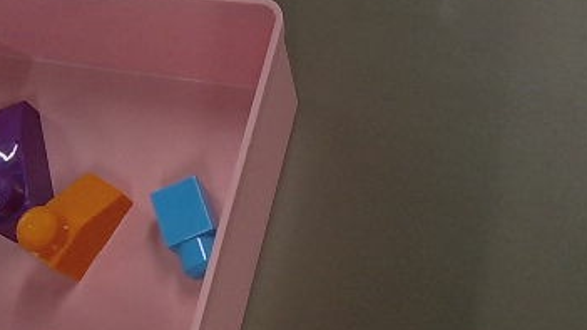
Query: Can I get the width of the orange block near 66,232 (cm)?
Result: about 4.4 centimetres
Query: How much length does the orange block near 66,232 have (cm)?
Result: about 6.5 centimetres
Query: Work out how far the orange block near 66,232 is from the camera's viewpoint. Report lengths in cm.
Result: about 46.8 centimetres
